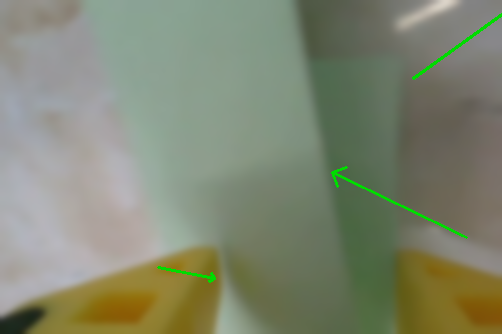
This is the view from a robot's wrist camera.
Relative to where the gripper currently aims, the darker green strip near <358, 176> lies 13 mm to the right and 14 mm up.
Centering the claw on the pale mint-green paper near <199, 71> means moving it 24 mm to the left and 40 mm up.
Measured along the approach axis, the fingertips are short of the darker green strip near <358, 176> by 17 mm.
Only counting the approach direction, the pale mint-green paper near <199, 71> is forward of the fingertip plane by 18 mm.
